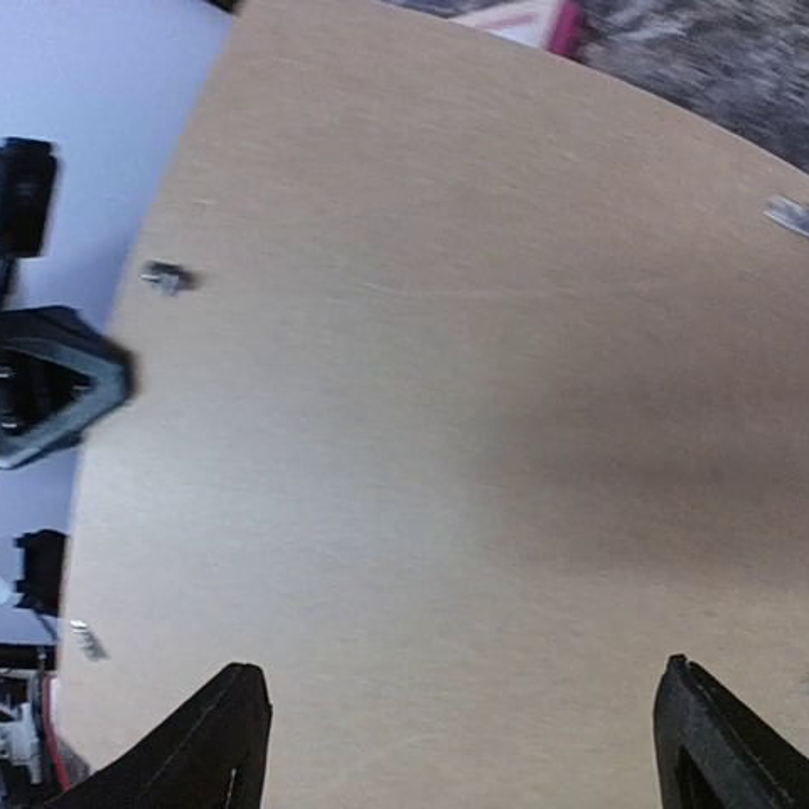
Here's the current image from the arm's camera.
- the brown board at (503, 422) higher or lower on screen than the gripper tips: higher
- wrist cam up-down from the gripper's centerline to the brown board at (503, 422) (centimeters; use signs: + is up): 0.6
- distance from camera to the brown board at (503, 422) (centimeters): 17.8
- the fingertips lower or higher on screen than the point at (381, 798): higher
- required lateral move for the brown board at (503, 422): right
